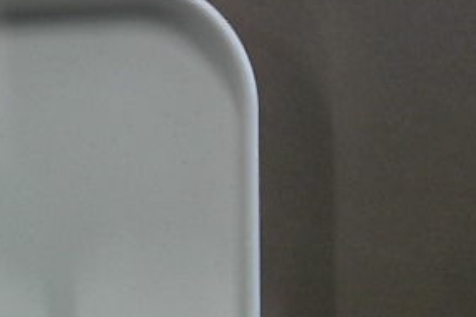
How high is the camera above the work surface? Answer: 20.3cm
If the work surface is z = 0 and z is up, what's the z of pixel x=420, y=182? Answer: 0.0cm
